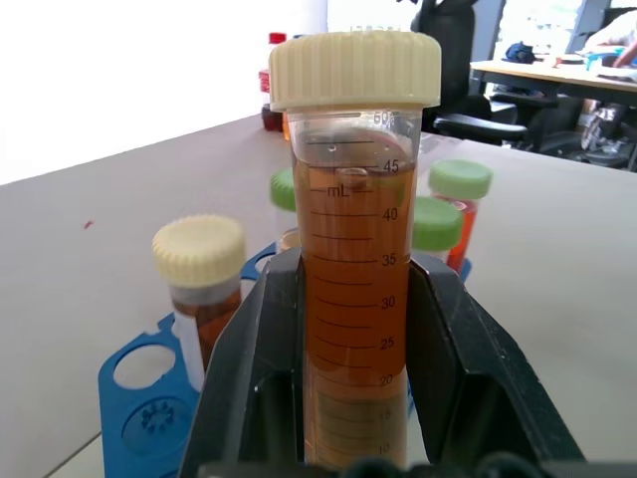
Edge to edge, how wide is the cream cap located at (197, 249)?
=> 1.4 inches.
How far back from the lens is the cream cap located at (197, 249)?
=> 5.7 inches.
